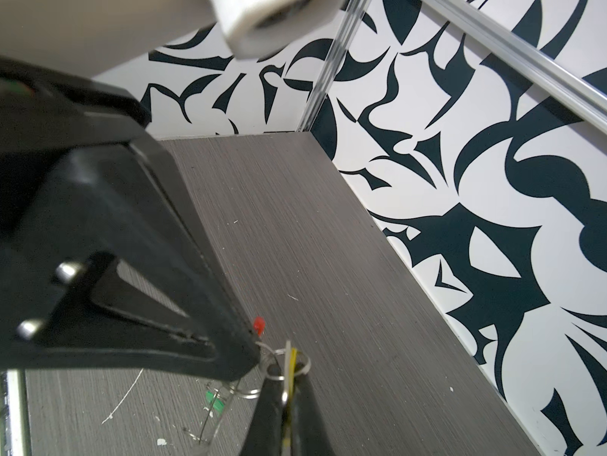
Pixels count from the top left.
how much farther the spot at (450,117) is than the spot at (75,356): 49.5 centimeters
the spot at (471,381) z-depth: 55.8 centimeters
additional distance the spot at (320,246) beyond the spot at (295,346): 15.1 centimeters
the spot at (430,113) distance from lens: 59.3 centimeters
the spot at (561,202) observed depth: 46.8 centimeters
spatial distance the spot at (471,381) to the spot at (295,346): 40.3 centimeters
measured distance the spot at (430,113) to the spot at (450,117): 4.5 centimeters
